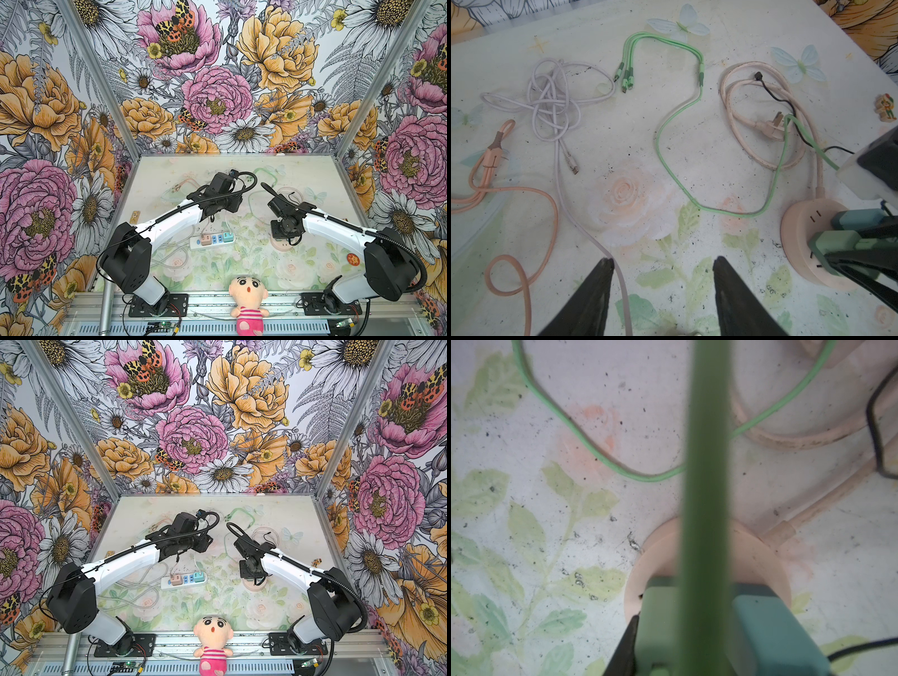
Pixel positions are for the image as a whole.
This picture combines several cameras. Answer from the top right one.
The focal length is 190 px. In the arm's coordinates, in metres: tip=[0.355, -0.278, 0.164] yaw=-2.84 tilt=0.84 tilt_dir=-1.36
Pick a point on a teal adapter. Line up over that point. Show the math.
Teal adapter: pixel (858, 219)
Where the gripper would land: (649, 253)
Offset right in the picture: about 0.231 m
Offset up in the picture: about 0.032 m
Picture right, in the arm's axes = (cos(yaw), sin(yaw)) = (cos(-2.84), sin(-2.84)) = (-0.955, -0.297)
Picture up, in the arm's axes = (-sin(yaw), cos(yaw)) = (0.297, -0.955)
Move = offset right * picture right + offset up * picture up = 0.231 * (-0.955, -0.297) + 0.032 * (0.297, -0.955) = (-0.211, -0.099) m
Target = tip + move = (0.355, -0.278) + (-0.211, -0.099) = (0.144, -0.377) m
Length of the move = sqrt((-0.211)^2 + (-0.099)^2) = 0.233 m
Lined up before the move (within 0.02 m)? 0.233 >= 0.02, so no
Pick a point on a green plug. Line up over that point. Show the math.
Green plug: pixel (834, 241)
Where the gripper would land: (649, 253)
Offset right in the picture: about 0.196 m
Offset up in the picture: about 0.010 m
Picture right, in the arm's axes = (cos(yaw), sin(yaw)) = (cos(-2.84), sin(-2.84)) = (-0.955, -0.297)
Picture up, in the arm's axes = (-sin(yaw), cos(yaw)) = (0.297, -0.955)
Move = offset right * picture right + offset up * picture up = 0.196 * (-0.955, -0.297) + 0.010 * (0.297, -0.955) = (-0.184, -0.068) m
Target = tip + move = (0.355, -0.278) + (-0.184, -0.068) = (0.171, -0.346) m
Length of the move = sqrt((-0.184)^2 + (-0.068)^2) = 0.196 m
Lined up before the move (within 0.02 m)? 0.196 >= 0.02, so no
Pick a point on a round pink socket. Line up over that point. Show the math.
Round pink socket: pixel (799, 221)
Where the gripper would land: (649, 253)
Offset right in the picture: about 0.190 m
Offset up in the picture: about 0.033 m
Picture right, in the arm's axes = (cos(yaw), sin(yaw)) = (cos(-2.84), sin(-2.84)) = (-0.955, -0.297)
Picture up, in the arm's axes = (-sin(yaw), cos(yaw)) = (0.297, -0.955)
Move = offset right * picture right + offset up * picture up = 0.190 * (-0.955, -0.297) + 0.033 * (0.297, -0.955) = (-0.172, -0.088) m
Target = tip + move = (0.355, -0.278) + (-0.172, -0.088) = (0.183, -0.366) m
Length of the move = sqrt((-0.172)^2 + (-0.088)^2) = 0.193 m
Lined up before the move (within 0.02 m)? 0.193 >= 0.02, so no
